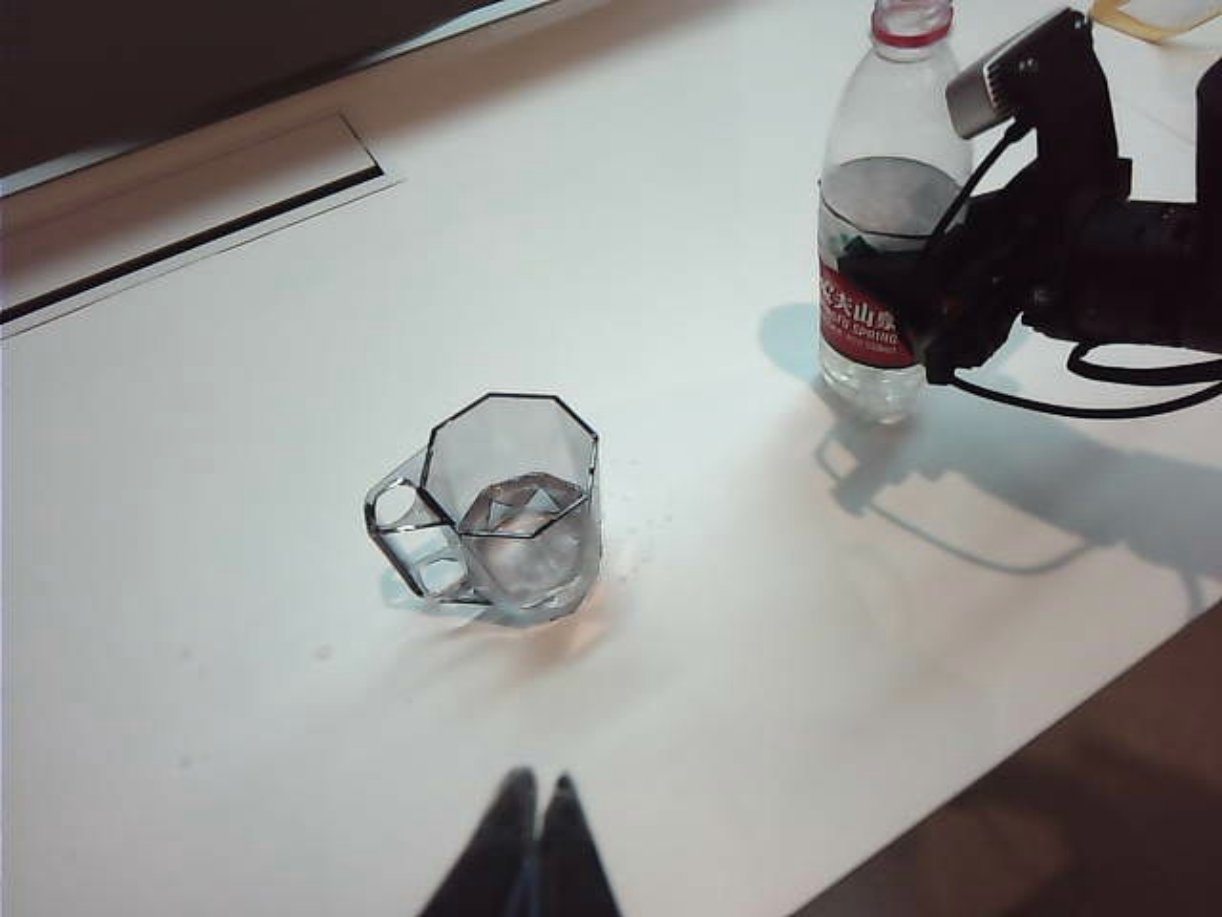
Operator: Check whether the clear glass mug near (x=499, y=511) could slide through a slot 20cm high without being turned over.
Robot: Yes.
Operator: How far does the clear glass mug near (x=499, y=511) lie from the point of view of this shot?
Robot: Roughly 46.9cm.
